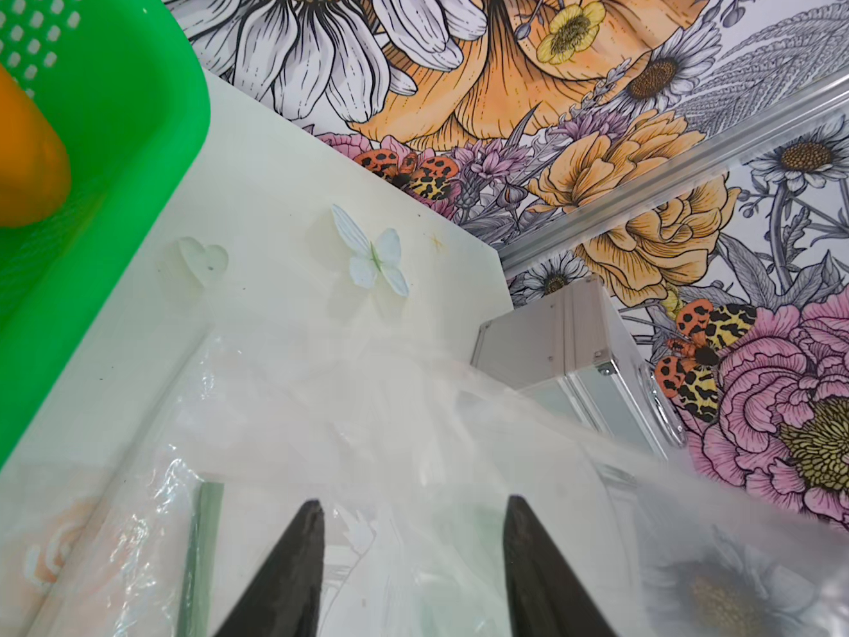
lateral delta fingertips to the zip-top bag at (297, 413)
Give it in centimeters. Just the number. Count left as positive.
8.5

Distance the end effector must still advance to come level with the zip-top bag at (297, 413), in centimeters? Just the number.
16.8

